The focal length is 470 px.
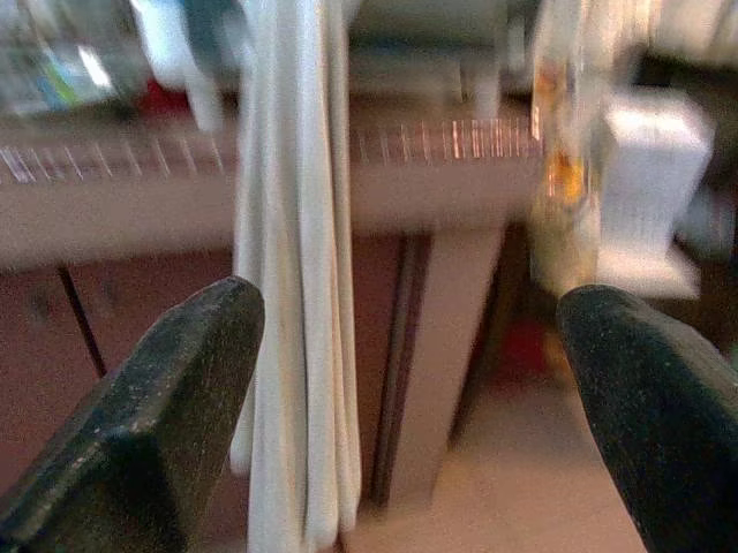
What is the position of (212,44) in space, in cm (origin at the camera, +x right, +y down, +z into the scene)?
(-11.3, -16.6, 33.6)

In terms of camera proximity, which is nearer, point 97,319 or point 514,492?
point 97,319

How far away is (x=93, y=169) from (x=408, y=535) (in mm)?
776

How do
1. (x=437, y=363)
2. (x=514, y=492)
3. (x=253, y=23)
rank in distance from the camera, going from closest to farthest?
(x=253, y=23), (x=437, y=363), (x=514, y=492)

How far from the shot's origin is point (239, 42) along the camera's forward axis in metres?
0.335

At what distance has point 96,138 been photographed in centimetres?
35.3

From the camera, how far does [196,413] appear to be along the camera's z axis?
67 mm

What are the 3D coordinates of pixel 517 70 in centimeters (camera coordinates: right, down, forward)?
(13.7, -18.2, 41.8)

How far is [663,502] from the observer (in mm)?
67

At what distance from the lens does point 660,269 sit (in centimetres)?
77.5

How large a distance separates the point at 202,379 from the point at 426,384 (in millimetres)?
588

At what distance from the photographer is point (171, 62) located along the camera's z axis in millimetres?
351

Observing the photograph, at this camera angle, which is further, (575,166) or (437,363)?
(575,166)

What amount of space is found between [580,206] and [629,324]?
27.28 inches

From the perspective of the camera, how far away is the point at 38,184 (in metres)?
0.325

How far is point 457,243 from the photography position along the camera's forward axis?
49.2 centimetres

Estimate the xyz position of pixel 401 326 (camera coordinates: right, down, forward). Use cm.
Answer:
(4.3, 7.0, 57.8)

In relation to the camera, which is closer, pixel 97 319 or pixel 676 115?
pixel 97 319

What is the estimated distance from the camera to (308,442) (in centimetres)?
46.5

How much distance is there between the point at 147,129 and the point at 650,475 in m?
0.403

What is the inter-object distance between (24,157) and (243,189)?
0.154 m

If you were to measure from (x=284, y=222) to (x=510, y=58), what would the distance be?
9.54 inches

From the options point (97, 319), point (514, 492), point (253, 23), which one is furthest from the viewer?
point (514, 492)
